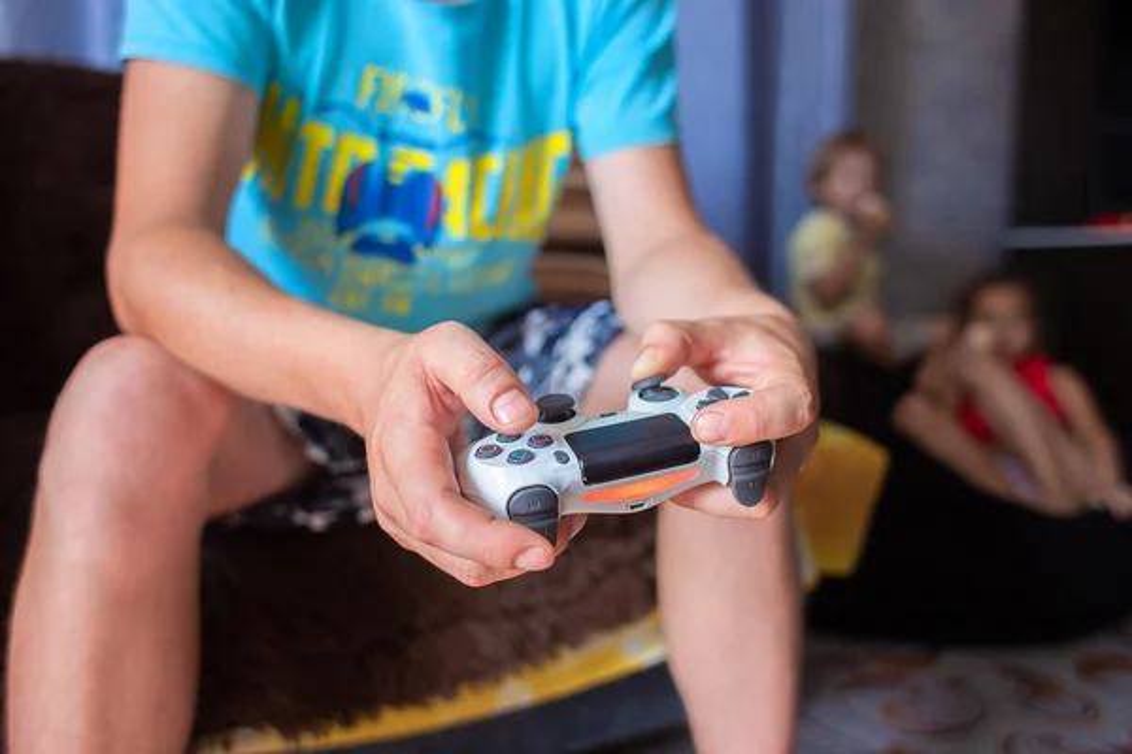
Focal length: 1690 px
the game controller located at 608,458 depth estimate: 32.2 inches.
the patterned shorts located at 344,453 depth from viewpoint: 41.7 inches.
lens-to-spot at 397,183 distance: 41.3 inches.
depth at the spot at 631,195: 45.8 inches.
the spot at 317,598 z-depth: 43.1 inches.
